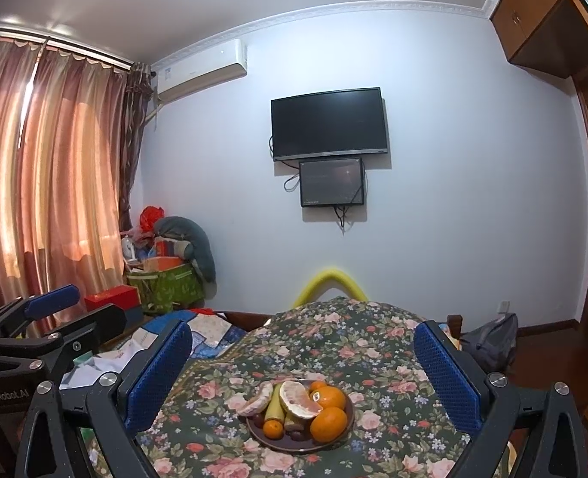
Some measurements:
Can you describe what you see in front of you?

I see a plate of fruit on a table with a floral cloth, in a room with wall-mounted screens, an air conditioner and long curtains.

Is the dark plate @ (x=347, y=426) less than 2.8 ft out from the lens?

Yes

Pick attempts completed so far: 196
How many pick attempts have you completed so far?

I have completed 196 pick attempts so far.

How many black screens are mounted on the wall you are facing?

There are two black screens on the wall.

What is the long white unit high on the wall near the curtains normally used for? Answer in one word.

Cooling

